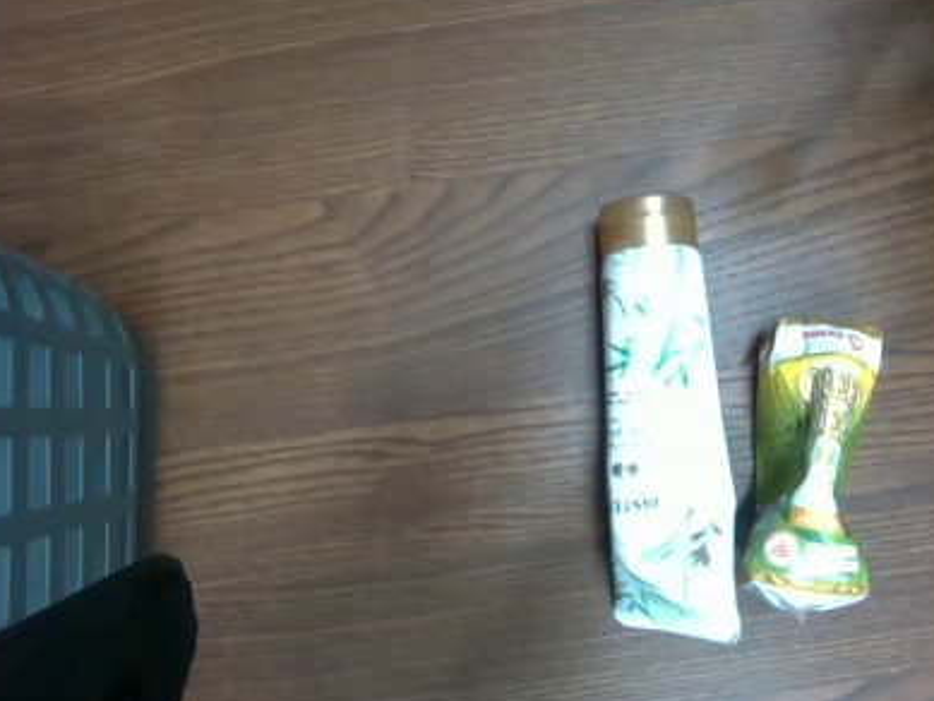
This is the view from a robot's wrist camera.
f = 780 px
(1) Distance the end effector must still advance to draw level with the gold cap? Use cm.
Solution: 28.9
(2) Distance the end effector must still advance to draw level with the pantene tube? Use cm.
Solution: 22.9
